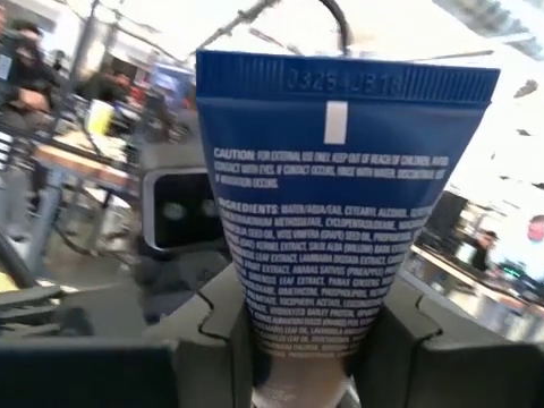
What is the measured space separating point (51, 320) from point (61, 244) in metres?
2.41

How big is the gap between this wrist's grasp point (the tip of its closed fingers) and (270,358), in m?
0.03

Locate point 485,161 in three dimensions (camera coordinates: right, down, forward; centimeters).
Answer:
(219.3, -43.7, 378.8)

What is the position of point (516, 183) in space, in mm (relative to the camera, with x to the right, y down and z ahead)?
(2395, -206, 3618)

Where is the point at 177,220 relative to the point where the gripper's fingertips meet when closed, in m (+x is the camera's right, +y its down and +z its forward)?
(-0.056, -0.010, 0.071)

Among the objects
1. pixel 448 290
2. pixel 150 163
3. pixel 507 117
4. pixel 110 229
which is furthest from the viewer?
pixel 507 117

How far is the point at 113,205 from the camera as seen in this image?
264.8 cm

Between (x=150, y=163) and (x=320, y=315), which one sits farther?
(x=150, y=163)

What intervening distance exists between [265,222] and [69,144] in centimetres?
196.8

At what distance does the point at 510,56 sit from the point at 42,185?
12.668 feet

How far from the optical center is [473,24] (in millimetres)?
2845

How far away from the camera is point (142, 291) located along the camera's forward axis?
0.17 metres

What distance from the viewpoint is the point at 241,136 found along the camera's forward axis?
0.174 ft

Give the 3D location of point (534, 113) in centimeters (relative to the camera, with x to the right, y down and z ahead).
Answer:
(256.2, -88.0, 359.5)

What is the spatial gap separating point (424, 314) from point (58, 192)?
1.84 meters

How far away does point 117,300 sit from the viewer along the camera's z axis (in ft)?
0.48

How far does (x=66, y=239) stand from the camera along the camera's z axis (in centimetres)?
229.4

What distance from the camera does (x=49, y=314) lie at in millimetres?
162

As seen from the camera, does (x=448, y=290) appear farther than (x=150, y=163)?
Yes

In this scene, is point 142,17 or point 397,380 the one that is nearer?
point 397,380

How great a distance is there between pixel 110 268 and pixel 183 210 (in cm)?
225.9

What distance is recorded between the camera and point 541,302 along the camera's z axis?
11.024 feet

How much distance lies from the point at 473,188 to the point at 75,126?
3.63 metres

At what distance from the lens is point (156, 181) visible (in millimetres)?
170

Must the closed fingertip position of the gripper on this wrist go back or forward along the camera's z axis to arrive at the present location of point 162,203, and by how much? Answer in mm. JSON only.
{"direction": "forward", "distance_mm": 65}

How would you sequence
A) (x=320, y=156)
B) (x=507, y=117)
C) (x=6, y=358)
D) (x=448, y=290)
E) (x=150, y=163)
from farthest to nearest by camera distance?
1. (x=507, y=117)
2. (x=448, y=290)
3. (x=150, y=163)
4. (x=320, y=156)
5. (x=6, y=358)

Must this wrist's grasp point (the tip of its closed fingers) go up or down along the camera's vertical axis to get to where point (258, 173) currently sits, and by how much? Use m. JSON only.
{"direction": "up", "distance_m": 0.022}
